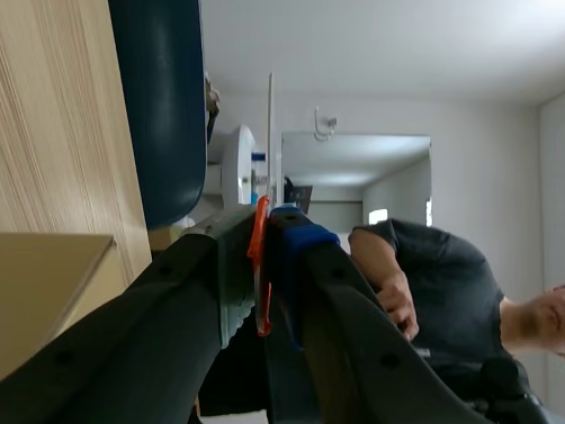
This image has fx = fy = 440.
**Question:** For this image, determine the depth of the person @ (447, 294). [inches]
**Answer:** 42.4 inches

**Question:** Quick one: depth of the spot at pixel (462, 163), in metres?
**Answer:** 2.873 metres

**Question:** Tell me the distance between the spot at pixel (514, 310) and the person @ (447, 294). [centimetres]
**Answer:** 18.6 centimetres

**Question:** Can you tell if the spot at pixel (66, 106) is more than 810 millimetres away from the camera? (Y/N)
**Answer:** N

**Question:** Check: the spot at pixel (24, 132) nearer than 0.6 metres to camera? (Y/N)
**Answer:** Y

